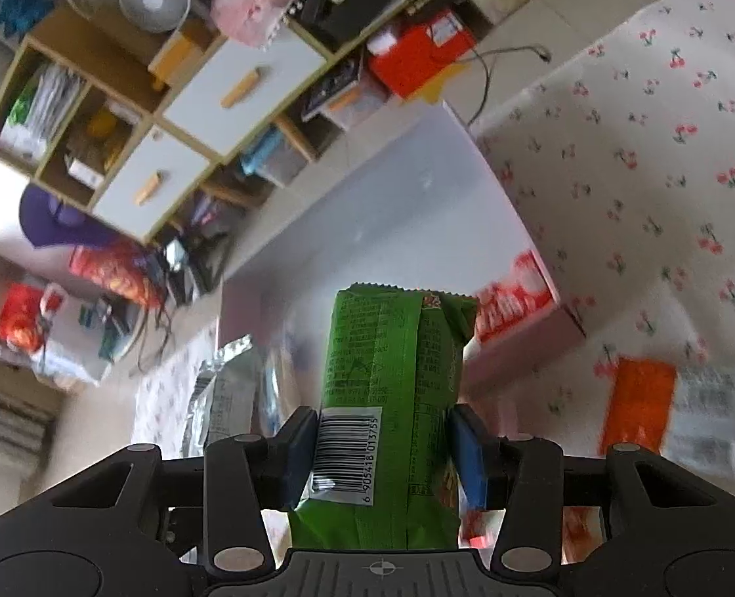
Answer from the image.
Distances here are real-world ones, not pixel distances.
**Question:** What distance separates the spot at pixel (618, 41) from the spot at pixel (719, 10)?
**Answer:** Close to 8.5 cm.

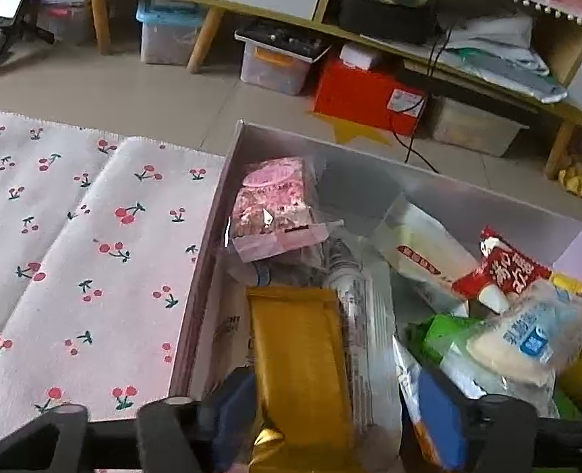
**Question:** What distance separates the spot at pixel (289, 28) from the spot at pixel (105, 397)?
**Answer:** Close to 92.5 cm.

